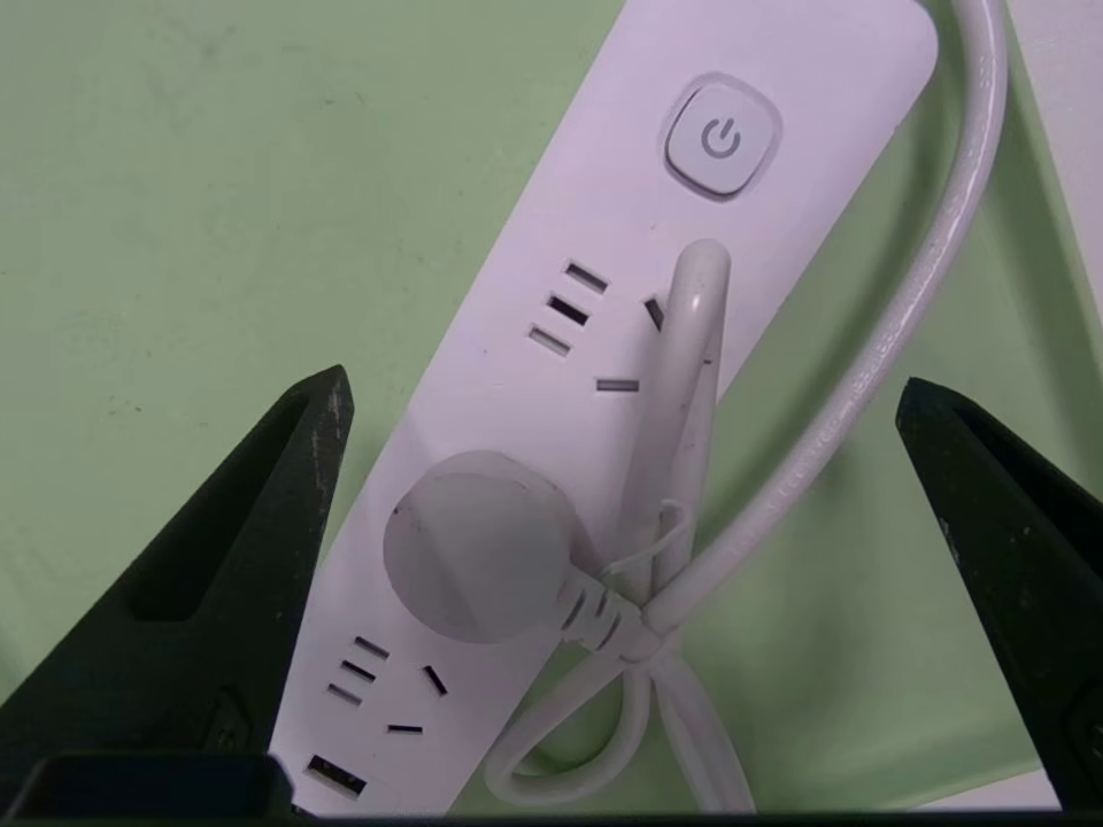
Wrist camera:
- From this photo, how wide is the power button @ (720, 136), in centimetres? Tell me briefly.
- The real width of the power button @ (720, 136) is roughly 1.5 cm.
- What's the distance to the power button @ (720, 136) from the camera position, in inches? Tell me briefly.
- The camera sees the power button @ (720, 136) at a depth of 4.6 in.
